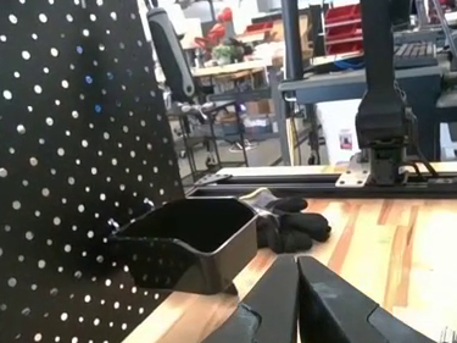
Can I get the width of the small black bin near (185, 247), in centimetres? 12.9 centimetres.
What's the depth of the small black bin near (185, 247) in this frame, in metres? 0.312 metres.
